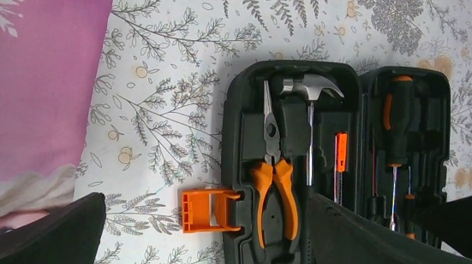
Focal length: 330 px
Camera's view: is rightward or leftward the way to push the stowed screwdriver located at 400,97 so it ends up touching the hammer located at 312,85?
leftward
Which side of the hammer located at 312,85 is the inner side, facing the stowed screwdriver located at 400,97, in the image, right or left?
right
